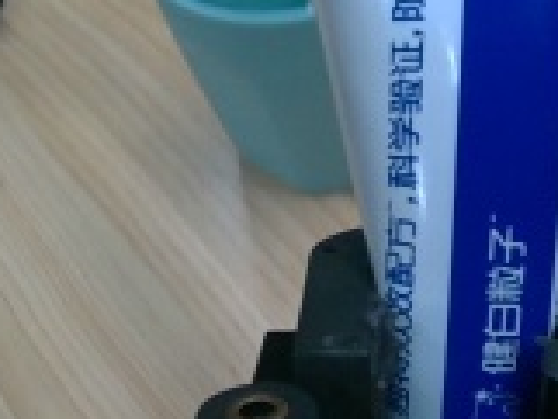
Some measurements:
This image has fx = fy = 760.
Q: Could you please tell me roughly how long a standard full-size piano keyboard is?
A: About 1.2 metres
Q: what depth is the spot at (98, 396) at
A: Depth: 27.0 centimetres.
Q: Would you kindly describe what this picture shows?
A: A blue and white tube with Chinese writing is seen close up beside black gripper parts, with a cup-like container on a wood-grain surface behind it.
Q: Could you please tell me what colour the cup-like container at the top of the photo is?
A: It is a muted teal green.
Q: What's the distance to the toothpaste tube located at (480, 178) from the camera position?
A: Around 7.3 centimetres.
